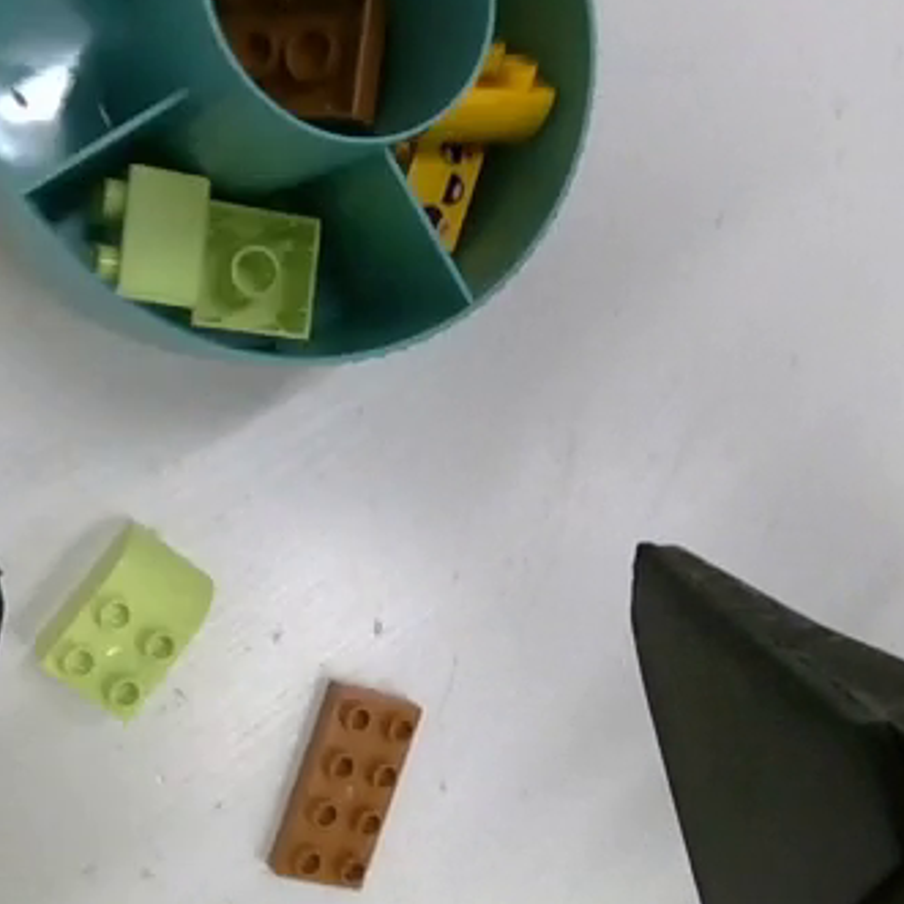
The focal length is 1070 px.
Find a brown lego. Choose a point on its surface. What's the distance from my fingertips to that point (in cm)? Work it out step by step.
Where the fingertips would meet: at (307, 569), depth ~ 14.9 cm
Brown lego: at (345, 790), depth ~ 34.6 cm
Ahead = object depth - fingertip depth = 34.6 - 14.9 = 19.7 cm
Right of the fingertips ~ 0.5 cm
Down from the fingertips ~ 9.3 cm
Distance = sqrt(ahead**2 + right**2 + down**2) = sqrt(19.7**2 + 0.5**2 + 9.3**2) = 21.8 cm
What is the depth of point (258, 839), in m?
0.346
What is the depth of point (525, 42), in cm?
27.1
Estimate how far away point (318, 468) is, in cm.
34.2
